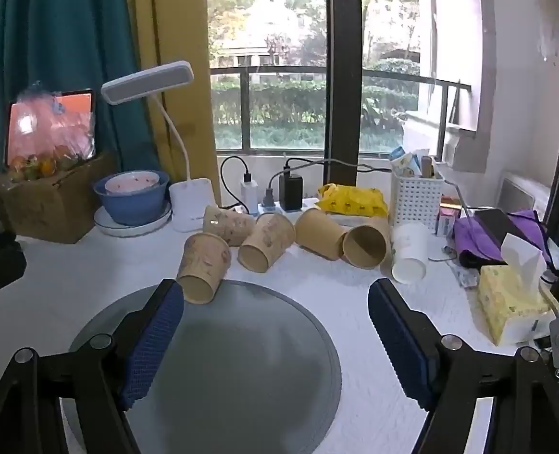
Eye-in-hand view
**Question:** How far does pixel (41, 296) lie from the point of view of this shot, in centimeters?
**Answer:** 34.4 cm

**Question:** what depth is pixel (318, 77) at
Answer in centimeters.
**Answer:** 171.6 cm

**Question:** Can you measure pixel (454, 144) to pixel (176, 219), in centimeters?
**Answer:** 207.6 cm

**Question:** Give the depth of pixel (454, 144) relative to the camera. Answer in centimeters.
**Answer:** 187.1 cm

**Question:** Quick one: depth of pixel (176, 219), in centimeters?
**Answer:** 58.5 cm

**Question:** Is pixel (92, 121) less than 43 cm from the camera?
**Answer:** no

